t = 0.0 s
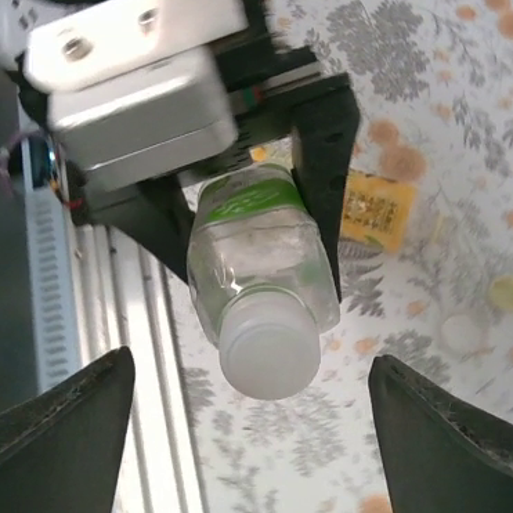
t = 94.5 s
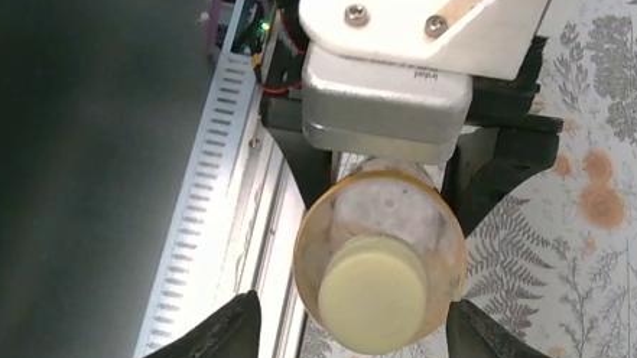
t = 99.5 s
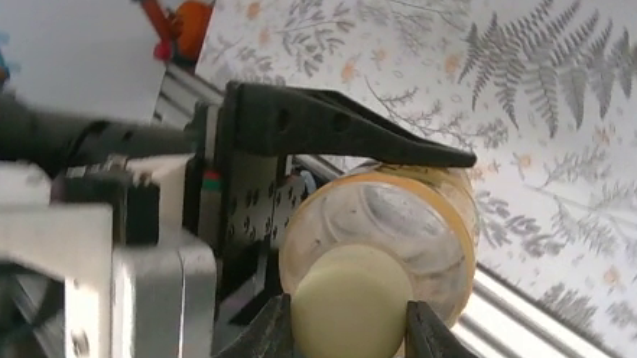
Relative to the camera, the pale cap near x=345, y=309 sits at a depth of 13.7 centimetres.
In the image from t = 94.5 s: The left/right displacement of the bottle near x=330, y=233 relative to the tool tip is 0.8 centimetres to the left.
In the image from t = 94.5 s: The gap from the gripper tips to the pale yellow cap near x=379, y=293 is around 0.9 centimetres.
